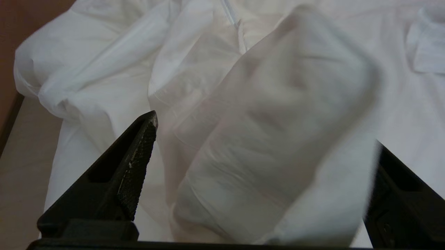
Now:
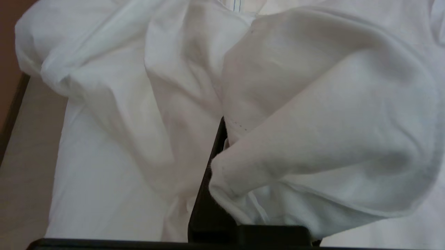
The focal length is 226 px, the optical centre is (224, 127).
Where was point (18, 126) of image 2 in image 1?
[10, 145]
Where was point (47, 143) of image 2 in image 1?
[39, 162]
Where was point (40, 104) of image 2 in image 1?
[34, 123]
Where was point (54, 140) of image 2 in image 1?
[47, 159]
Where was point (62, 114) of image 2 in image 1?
[55, 132]
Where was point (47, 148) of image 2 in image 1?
[39, 167]
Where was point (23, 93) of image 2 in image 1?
[16, 111]
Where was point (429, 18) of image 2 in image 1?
[404, 45]
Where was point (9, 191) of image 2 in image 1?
out of view
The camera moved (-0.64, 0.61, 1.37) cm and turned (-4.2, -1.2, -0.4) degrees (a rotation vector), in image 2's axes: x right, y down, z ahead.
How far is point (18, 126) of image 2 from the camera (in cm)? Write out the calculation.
Match in image 1: (10, 145)
Lens distortion: too large to triangulate
Depth ~ 126.3 cm
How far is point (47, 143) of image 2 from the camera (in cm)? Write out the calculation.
Match in image 1: (39, 162)
Lens distortion: too large to triangulate
Depth ~ 117.4 cm
